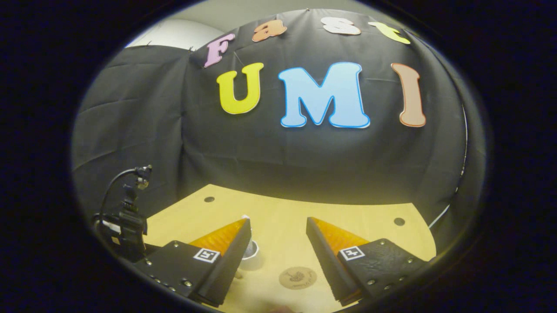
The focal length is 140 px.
Along the camera's viewing axis, the spot at pixel 217,237 is 3.8 inches out.
The distance between the camera and the spot at pixel 213,174 comes out to 33.0 inches.
Looking at the spot at pixel 208,118 and the spot at pixel 265,141, the camera sits closer to the spot at pixel 265,141.
Straight-line distance, the spot at pixel 383,160 to the spot at pixel 283,238: 18.9 inches.
